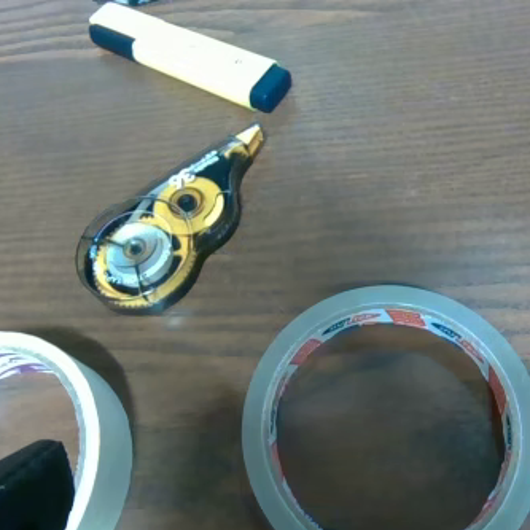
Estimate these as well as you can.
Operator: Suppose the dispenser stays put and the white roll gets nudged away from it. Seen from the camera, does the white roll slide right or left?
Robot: left
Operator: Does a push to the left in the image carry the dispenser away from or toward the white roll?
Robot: toward
